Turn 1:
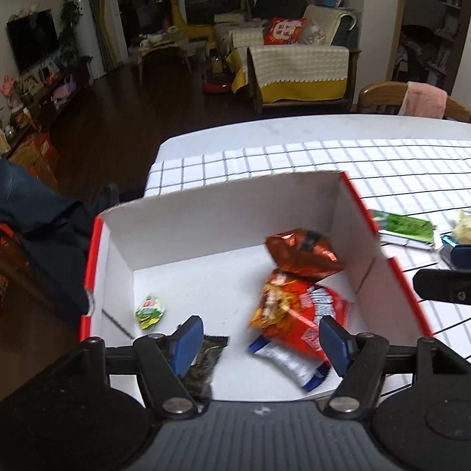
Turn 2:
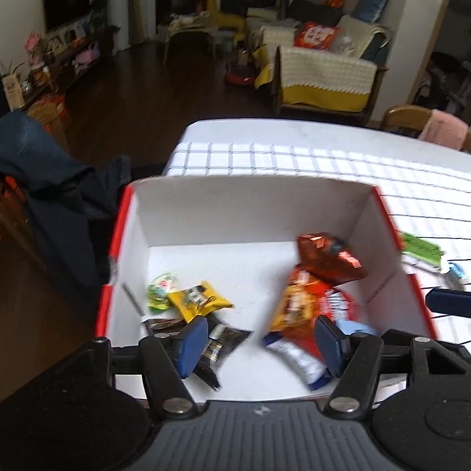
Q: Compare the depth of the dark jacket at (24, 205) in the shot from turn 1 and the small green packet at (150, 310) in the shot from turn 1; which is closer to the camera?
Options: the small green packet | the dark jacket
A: the small green packet
